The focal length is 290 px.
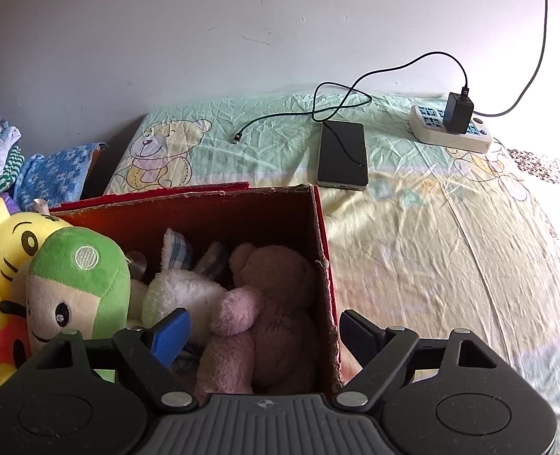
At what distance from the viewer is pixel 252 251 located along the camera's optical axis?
230 mm

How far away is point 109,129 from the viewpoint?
24.18 inches

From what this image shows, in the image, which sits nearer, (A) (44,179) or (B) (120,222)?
(B) (120,222)

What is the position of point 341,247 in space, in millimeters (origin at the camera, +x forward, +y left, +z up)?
(346, -72, -23)

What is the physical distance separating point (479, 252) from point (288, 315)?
0.295 meters

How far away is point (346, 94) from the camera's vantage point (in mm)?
584

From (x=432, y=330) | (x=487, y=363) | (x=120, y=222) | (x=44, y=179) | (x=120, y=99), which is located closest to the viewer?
(x=487, y=363)

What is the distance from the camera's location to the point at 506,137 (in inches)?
26.17

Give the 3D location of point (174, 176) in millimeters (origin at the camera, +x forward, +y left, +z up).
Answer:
(435, 162, 80)

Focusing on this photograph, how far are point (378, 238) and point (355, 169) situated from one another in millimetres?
118

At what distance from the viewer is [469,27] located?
17.27 inches

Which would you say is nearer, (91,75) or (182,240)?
(182,240)

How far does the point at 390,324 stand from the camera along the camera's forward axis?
0.285 m

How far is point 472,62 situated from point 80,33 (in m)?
0.854

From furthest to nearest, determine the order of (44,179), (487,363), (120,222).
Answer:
(44,179) → (120,222) → (487,363)

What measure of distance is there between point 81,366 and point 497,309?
1.284 ft

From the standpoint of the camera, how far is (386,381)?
0.061 m

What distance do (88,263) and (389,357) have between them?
0.158 m

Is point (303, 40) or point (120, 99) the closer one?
point (303, 40)

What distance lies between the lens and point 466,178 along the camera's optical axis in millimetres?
421

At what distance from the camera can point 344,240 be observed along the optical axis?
35.3 cm

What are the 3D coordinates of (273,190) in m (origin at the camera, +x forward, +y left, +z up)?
(0.228, 0.005, 0.029)

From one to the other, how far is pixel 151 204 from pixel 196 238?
5.4cm
